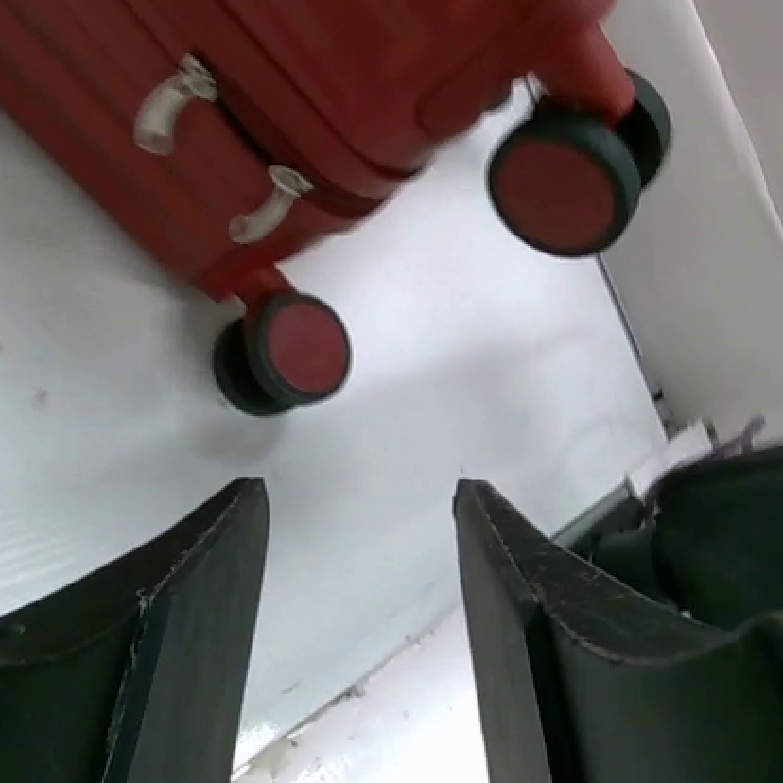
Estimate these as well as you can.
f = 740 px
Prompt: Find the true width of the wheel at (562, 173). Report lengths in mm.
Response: Around 51 millimeters, I'd say.

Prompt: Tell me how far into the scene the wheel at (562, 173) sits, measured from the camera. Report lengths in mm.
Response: It's 252 millimeters away.

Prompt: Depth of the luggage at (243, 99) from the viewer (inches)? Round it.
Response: The luggage at (243, 99) sits about 10 inches away.

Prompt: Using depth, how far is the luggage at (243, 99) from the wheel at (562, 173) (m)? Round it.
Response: roughly 0.11 meters

